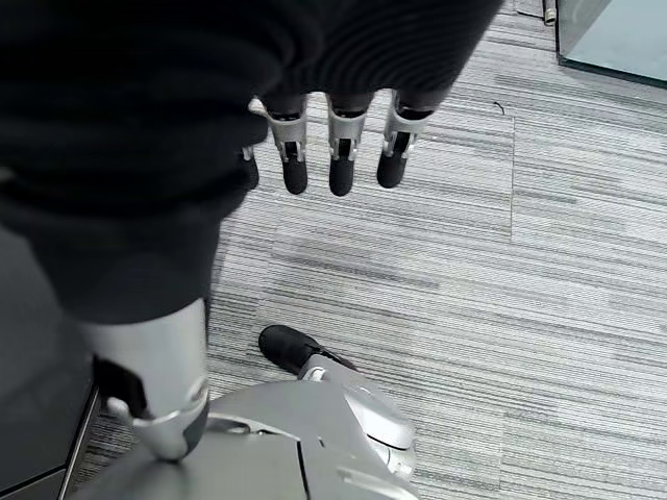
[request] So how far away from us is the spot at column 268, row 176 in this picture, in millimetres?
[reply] Looks like 665 millimetres.
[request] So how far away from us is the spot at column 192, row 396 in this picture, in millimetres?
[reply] Looks like 85 millimetres.
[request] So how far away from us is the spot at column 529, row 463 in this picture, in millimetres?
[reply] Looks like 520 millimetres.
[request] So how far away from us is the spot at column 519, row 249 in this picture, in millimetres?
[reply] Looks like 619 millimetres.
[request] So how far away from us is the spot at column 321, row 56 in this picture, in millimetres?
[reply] Looks like 76 millimetres.
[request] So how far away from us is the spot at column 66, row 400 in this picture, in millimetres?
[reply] Looks like 301 millimetres.
